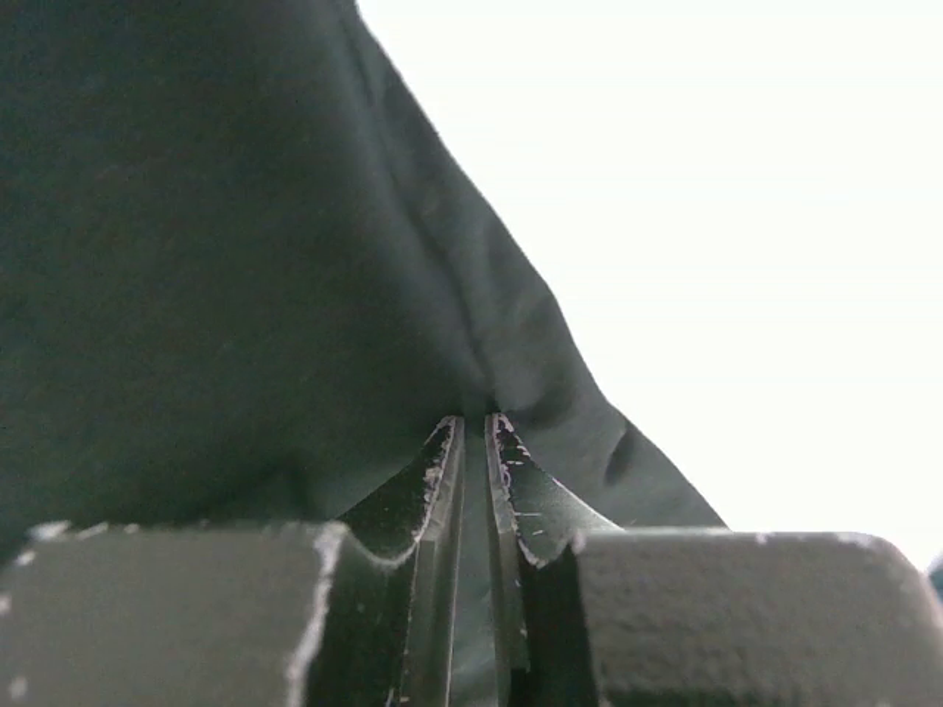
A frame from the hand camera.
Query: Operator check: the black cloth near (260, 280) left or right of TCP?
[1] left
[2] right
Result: [1]
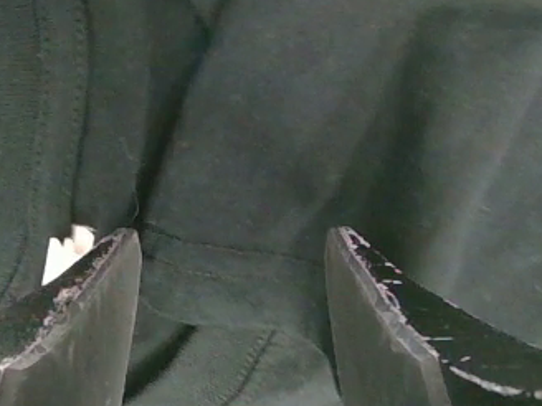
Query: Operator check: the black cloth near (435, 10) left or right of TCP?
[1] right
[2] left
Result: [1]
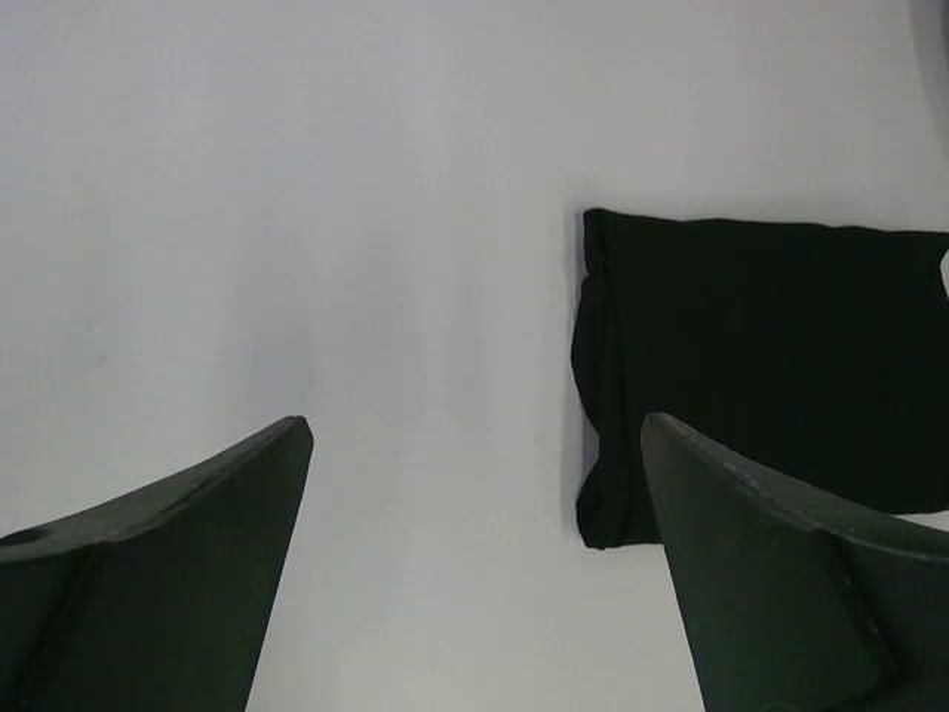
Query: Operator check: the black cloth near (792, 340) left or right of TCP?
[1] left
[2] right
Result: [2]
